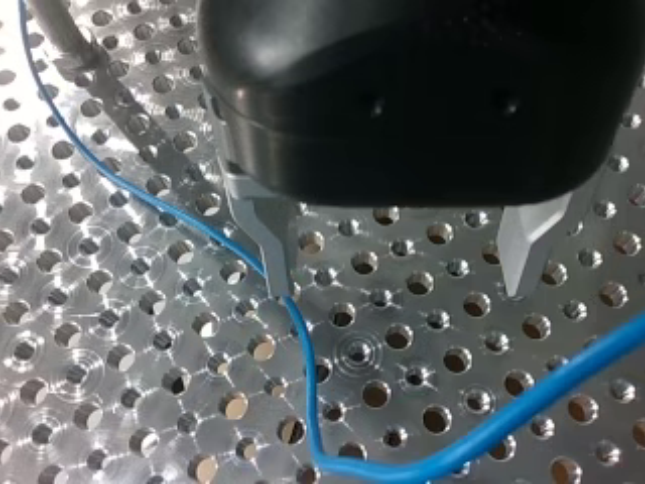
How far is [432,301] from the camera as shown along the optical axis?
20.2cm

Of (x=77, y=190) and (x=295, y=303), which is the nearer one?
(x=295, y=303)

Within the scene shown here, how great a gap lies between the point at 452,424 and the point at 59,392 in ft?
0.409

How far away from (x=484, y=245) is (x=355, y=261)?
0.147 feet

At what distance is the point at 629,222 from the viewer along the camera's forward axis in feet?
0.681

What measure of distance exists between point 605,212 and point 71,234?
0.618 ft

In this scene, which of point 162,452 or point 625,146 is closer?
point 162,452

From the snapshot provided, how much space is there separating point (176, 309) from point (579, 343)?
13.2cm

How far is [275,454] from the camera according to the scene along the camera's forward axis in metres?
0.186

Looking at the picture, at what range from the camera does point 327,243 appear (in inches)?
8.39

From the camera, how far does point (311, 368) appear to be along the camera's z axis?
0.633 ft

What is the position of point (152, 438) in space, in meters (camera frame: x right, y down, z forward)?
(-0.053, 0.061, 0.192)

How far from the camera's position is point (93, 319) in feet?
0.683

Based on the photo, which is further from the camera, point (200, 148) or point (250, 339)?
point (200, 148)

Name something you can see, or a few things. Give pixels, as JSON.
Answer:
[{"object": "cable", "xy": [525, 402]}]

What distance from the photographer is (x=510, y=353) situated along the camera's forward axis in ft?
0.631

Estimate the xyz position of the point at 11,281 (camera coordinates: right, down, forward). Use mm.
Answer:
(-106, 14, 216)

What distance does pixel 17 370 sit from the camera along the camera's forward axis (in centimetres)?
20.3
